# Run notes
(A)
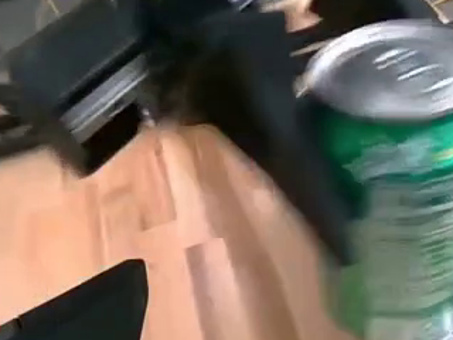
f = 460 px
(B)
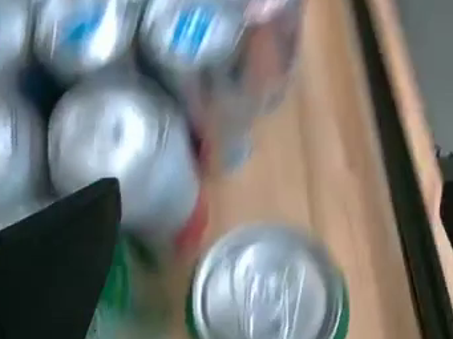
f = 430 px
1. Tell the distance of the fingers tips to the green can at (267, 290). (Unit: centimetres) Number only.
6.4
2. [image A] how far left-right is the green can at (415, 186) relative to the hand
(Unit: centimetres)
2.8 to the right
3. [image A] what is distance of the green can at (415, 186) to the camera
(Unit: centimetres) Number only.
13.4
